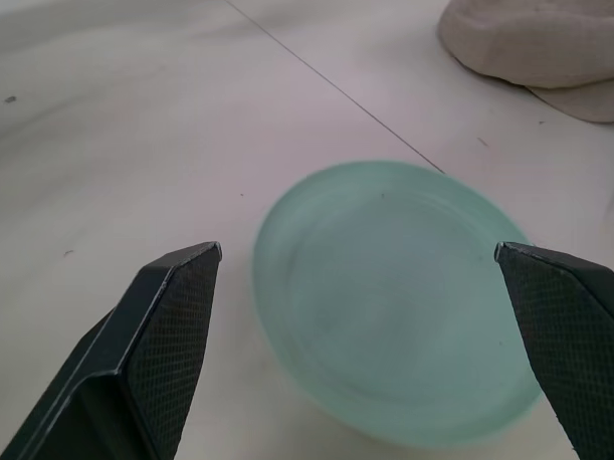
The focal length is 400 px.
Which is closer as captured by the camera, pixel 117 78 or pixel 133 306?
pixel 133 306

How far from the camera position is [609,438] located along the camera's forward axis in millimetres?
65

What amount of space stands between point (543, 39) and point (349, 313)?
360 millimetres

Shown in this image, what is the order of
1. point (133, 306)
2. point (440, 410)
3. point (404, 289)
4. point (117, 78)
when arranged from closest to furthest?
1. point (133, 306)
2. point (440, 410)
3. point (404, 289)
4. point (117, 78)

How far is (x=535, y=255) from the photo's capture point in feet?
0.28

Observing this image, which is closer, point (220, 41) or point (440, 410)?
point (440, 410)

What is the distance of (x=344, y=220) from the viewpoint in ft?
0.97

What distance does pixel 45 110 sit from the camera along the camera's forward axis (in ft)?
1.10

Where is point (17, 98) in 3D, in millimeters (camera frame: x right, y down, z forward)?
(-254, -115, 341)

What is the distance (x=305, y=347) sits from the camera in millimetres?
228

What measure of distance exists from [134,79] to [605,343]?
0.41m

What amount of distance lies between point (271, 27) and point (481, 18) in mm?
239

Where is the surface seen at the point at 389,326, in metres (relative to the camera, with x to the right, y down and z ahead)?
(0.051, 0.061, 0.248)

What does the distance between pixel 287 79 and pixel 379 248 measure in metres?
0.22

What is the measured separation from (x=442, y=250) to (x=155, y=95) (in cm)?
28.7

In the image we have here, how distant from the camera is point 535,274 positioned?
86mm

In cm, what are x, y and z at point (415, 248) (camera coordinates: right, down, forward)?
(7.9, 1.4, 29.1)

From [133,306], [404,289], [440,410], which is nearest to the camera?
[133,306]

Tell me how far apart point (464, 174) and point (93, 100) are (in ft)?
1.11

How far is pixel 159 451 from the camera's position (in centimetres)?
6.5

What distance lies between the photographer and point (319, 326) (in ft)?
0.79

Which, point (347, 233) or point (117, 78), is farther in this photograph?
point (117, 78)

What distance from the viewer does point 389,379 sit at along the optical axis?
0.23 metres
